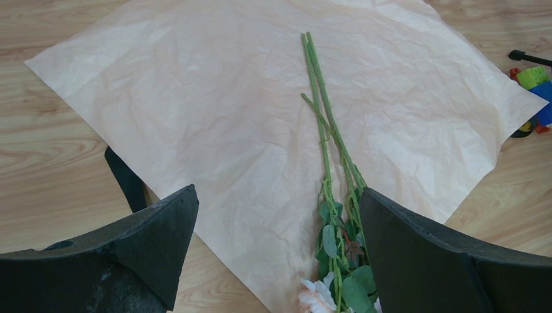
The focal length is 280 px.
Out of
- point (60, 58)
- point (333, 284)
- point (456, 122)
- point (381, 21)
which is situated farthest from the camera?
point (381, 21)

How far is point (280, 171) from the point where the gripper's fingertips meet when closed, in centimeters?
22.1

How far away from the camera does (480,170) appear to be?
0.424 metres

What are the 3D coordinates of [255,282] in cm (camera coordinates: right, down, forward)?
(-3.1, 14.7, 33.4)

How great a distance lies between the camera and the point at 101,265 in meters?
0.068

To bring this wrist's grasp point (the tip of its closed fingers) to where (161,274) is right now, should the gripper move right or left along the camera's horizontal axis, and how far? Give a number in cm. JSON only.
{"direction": "left", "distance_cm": 4.2}

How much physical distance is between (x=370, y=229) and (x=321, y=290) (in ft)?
0.673

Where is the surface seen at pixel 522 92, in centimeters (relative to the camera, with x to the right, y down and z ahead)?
(39.9, -11.0, 46.0)

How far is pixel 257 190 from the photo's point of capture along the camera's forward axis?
0.358 m

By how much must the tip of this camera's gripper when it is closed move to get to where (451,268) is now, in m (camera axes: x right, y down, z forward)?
(0.044, 0.010, -0.079)

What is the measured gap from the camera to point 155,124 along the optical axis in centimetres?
34.1

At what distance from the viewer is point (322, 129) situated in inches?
15.68

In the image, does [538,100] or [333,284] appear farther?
[538,100]

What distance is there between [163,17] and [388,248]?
41.5 cm

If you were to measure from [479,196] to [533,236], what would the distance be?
0.350 ft

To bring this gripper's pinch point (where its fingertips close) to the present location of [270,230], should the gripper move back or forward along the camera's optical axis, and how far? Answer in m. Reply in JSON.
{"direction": "forward", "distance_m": 0.203}

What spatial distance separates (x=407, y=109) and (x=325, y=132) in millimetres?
140

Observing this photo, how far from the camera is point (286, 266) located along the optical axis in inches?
13.60

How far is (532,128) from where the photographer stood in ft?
1.501

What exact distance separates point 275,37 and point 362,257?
332 millimetres

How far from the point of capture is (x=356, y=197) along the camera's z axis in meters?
0.376

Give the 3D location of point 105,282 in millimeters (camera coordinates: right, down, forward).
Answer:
(-44, 31, 69)

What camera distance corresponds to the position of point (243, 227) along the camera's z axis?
34.6 centimetres

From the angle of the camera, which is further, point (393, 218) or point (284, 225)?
point (284, 225)

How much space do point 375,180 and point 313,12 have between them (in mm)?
282

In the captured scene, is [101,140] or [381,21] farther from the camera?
[381,21]

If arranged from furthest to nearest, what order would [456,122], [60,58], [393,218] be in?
1. [456,122]
2. [60,58]
3. [393,218]
